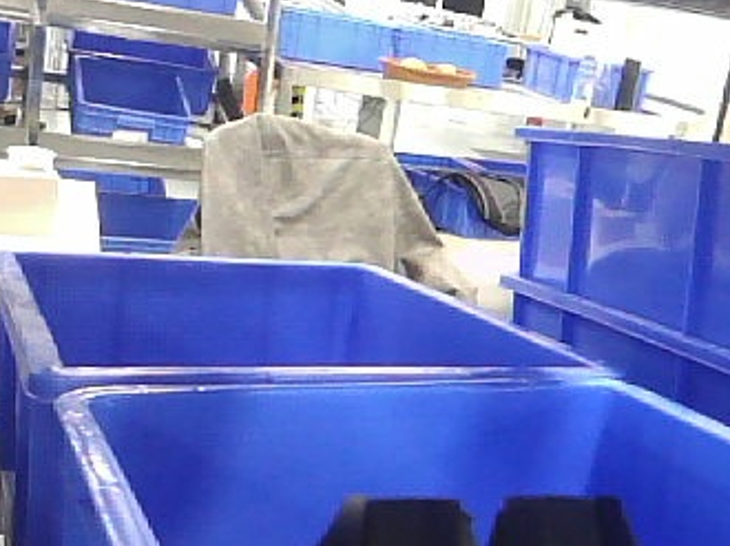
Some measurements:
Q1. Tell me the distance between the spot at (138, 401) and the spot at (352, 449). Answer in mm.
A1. 131 mm.

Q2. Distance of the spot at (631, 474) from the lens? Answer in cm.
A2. 63.3 cm.

